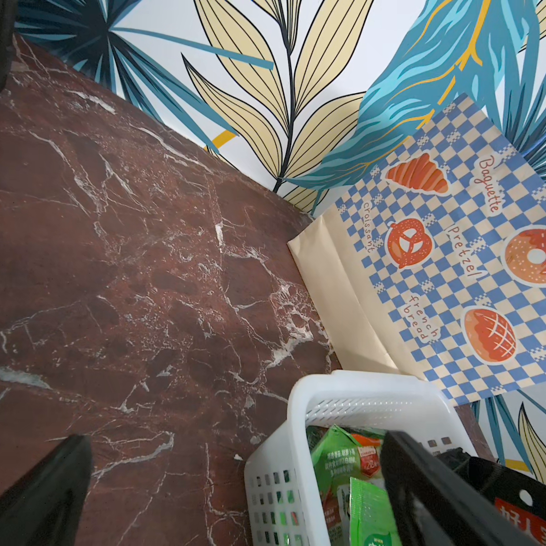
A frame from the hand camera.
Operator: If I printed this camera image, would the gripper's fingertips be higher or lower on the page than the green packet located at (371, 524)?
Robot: In the camera image, the gripper's fingertips appear higher than the green packet located at (371, 524).
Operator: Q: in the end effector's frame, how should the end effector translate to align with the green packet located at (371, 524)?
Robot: Correction is 8.7 cm right and 13.7 cm down.
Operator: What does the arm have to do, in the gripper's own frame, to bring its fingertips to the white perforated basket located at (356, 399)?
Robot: It's 10.0 cm right, 11.5 cm down and 12.0 cm forward.
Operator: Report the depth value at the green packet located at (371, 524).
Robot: It's about 19.7 cm away.
